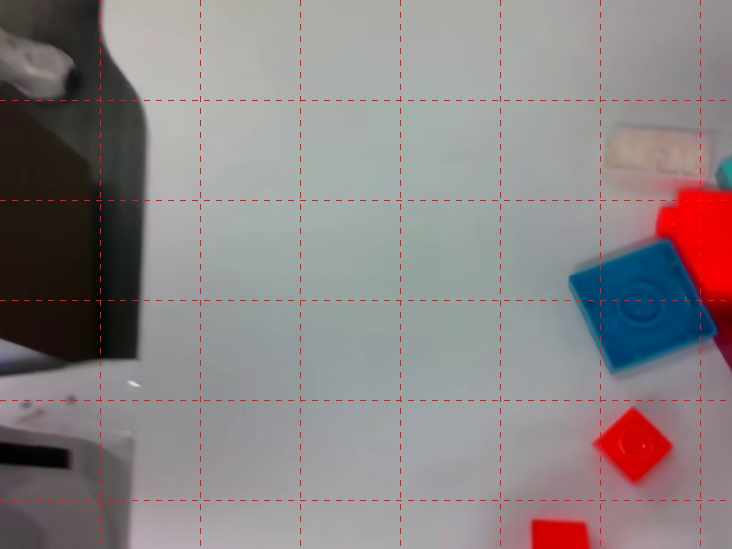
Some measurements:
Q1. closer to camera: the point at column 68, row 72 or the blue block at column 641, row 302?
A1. The blue block at column 641, row 302

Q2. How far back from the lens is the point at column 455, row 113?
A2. 24.5 cm

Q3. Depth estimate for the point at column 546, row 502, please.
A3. 20.3 cm

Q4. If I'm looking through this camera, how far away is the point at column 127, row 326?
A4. 102.1 cm

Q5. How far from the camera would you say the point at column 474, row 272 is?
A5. 22.7 cm

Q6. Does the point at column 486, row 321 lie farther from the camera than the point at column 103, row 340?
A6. No

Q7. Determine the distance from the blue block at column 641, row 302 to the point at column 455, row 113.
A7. 9.0 cm

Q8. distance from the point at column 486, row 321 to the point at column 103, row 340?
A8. 90.7 cm

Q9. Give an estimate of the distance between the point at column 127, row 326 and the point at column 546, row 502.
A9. 91.4 cm

